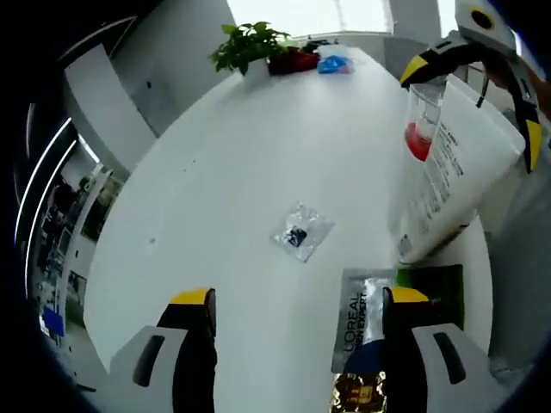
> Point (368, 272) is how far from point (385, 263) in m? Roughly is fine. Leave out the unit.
0.02
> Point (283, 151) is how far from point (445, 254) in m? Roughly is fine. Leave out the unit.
0.31
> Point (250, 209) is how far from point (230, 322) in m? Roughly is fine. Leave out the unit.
0.17
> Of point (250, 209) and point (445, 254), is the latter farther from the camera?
No
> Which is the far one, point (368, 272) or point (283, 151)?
point (283, 151)
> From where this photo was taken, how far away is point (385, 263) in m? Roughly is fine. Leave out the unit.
0.18
